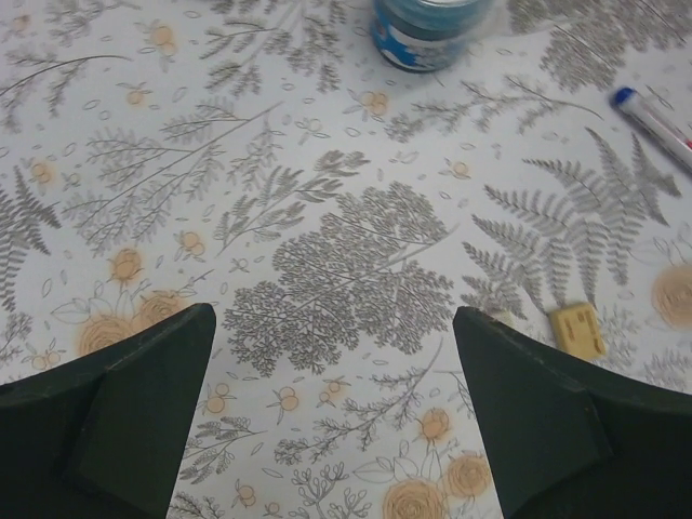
<question>Range to point <491, 145>? Answer in metres.</question>
<answer>roughly 0.261 meters</answer>
<question>Range to point <116, 396>? Answer in metres.</question>
<answer>roughly 0.085 meters</answer>
<question>Range to point <631, 333>? Answer in metres.</question>
<answer>roughly 0.261 meters</answer>
<question>Range to point <571, 128>? Answer in metres.</question>
<answer>roughly 0.259 meters</answer>
<question>Range to point <104, 483>? Answer in metres.</question>
<answer>roughly 0.081 meters</answer>
<question>Range to point <42, 48>? Answer in metres.</question>
<answer>roughly 0.269 meters</answer>
<question>what depth is point <440, 28> at
Answer in metres.</question>
<answer>roughly 0.209 meters</answer>
